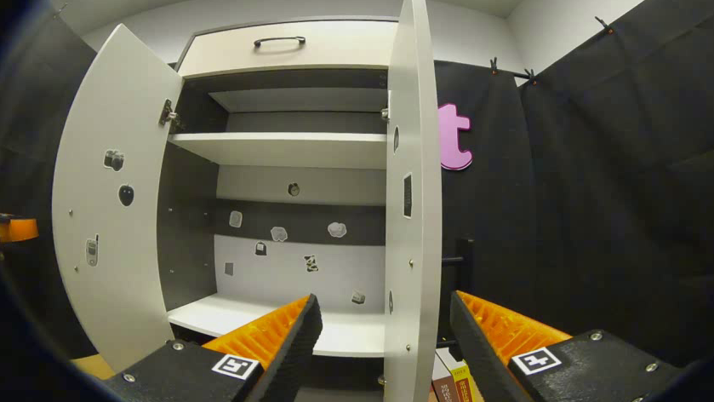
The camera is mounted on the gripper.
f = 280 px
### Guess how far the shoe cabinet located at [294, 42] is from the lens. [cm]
Around 33.6 centimeters.

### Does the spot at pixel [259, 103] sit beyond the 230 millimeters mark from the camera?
yes

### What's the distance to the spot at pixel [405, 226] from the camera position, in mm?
Its depth is about 179 millimeters.

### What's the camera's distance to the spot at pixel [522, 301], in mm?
I'd say 666 millimeters.

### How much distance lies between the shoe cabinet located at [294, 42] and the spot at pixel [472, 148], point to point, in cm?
They're about 57.8 centimeters apart.

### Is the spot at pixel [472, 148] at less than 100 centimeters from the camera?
yes

